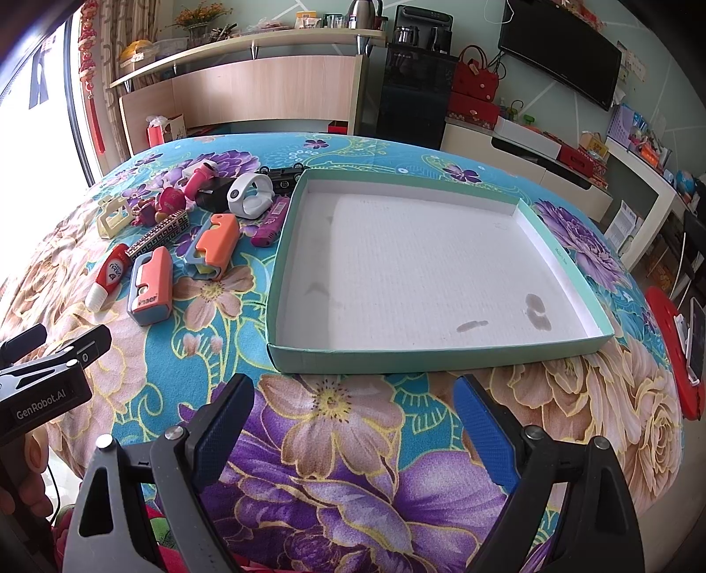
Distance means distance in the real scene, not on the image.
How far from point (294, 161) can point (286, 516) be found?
409 mm

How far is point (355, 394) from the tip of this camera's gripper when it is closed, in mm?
33

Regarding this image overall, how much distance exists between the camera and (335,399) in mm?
153

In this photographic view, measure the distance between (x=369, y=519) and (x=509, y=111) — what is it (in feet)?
6.258

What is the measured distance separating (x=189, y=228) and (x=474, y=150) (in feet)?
4.608

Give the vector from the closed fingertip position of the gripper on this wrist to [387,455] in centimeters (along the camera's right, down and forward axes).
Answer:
(1.9, 4.8, 0.4)

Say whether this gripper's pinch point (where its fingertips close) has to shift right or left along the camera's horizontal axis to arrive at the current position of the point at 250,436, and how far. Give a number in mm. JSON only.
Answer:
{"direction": "left", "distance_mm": 58}

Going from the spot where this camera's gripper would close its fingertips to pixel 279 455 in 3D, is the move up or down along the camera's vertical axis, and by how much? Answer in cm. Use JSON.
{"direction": "down", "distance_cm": 4.8}

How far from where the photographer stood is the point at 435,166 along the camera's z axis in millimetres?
386

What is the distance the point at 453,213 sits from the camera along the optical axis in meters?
0.301

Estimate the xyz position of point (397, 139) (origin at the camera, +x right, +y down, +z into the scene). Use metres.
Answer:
(0.230, -0.819, 1.164)

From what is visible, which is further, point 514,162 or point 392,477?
point 514,162

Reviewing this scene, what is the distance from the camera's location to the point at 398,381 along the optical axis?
0.164 m

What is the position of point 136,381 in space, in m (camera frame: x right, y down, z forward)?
(-0.152, 0.055, 0.140)

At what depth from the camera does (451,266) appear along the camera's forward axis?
9.24 inches

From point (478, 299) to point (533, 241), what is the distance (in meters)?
0.164

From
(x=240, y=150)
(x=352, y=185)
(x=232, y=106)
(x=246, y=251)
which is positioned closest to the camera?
(x=246, y=251)

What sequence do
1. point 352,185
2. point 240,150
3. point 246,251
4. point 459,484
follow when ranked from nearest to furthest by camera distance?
point 459,484 → point 246,251 → point 352,185 → point 240,150

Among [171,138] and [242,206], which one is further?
[171,138]

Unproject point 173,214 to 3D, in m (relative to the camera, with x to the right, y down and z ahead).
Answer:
(-0.191, -0.094, 0.232)

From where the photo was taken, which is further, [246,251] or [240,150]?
[240,150]

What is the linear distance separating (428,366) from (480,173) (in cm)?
39.7

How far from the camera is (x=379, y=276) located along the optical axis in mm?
219

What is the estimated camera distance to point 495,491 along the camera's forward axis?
0.116 meters

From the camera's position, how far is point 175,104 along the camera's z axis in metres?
1.089

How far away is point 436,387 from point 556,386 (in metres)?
0.108

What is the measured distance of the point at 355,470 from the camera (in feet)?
0.415
